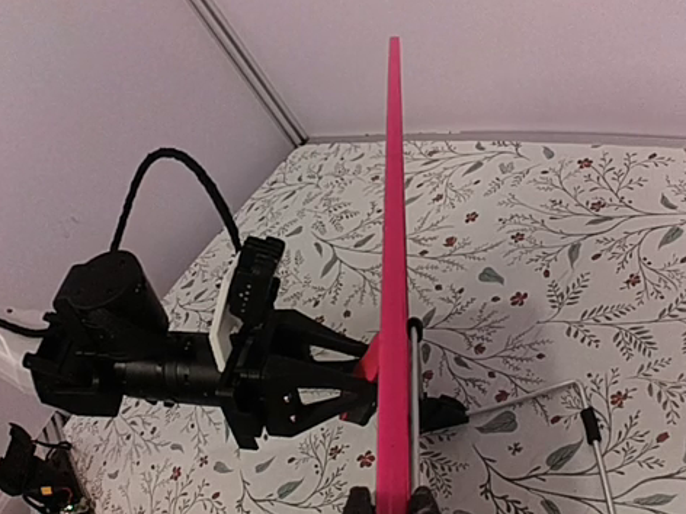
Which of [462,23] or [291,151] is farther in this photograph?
[291,151]

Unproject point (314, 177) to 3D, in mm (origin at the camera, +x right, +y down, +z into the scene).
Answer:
(-48, -134, 831)

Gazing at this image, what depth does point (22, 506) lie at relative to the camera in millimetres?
649

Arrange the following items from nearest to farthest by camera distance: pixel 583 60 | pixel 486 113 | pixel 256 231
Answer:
pixel 583 60
pixel 486 113
pixel 256 231

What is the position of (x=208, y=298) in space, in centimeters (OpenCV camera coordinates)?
(-20.8, 6.4, 74.7)

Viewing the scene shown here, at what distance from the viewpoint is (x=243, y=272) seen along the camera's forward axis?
292 millimetres

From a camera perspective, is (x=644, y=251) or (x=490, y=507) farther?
(x=644, y=251)

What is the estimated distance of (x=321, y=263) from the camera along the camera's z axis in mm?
647

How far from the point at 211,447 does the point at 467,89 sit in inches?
21.83

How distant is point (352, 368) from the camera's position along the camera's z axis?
343 millimetres

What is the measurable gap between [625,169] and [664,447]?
308 mm

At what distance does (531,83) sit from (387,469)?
0.57 metres

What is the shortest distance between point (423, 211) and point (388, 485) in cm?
53.2

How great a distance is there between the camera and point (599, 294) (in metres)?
0.39

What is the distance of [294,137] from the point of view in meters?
1.02

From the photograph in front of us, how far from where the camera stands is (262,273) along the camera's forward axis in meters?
0.29

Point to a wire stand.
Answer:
(603, 479)

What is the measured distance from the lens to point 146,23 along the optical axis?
791 millimetres
